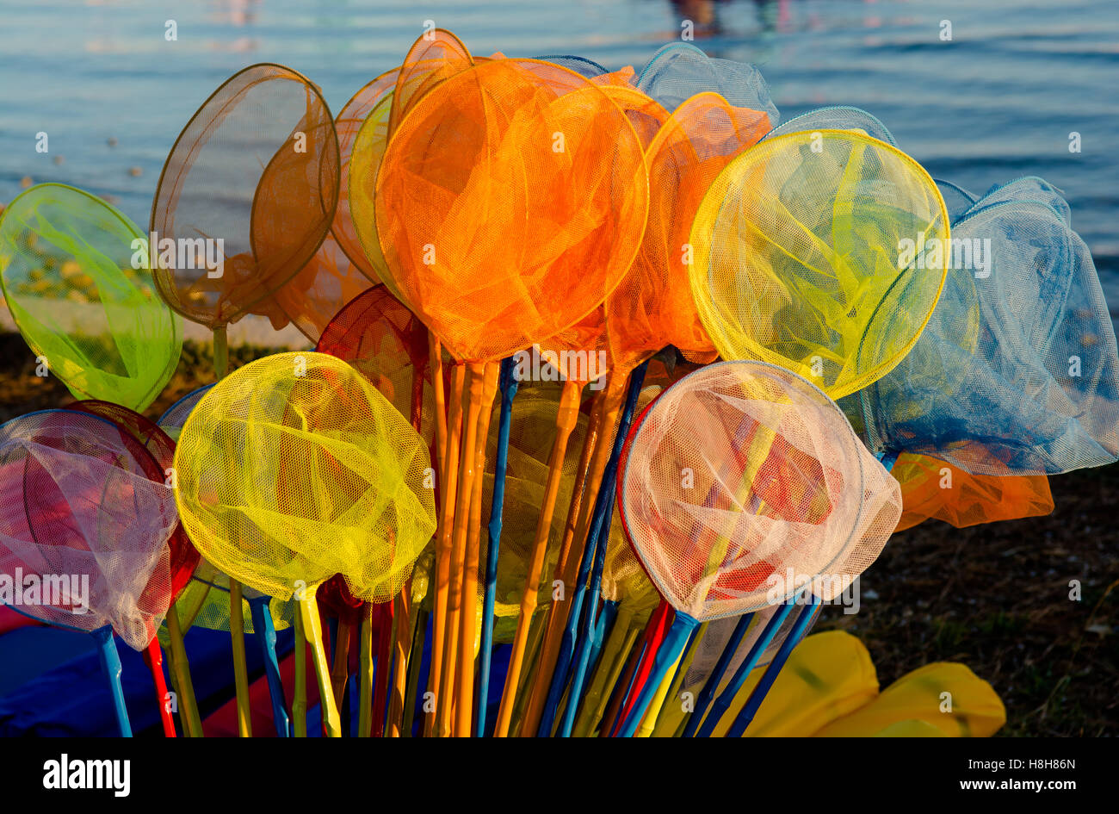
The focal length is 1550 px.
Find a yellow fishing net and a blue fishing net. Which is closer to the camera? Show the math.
Yellow fishing net: at (305, 479), depth ≈ 113.8 cm
Blue fishing net: at (703, 77), depth ≈ 138.1 cm
Depths: 113.8 < 138.1
Closer: yellow fishing net
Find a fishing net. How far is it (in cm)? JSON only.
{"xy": [517, 225], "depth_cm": 113.5}
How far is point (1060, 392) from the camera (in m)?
1.242
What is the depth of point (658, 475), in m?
1.108
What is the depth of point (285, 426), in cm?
113.6
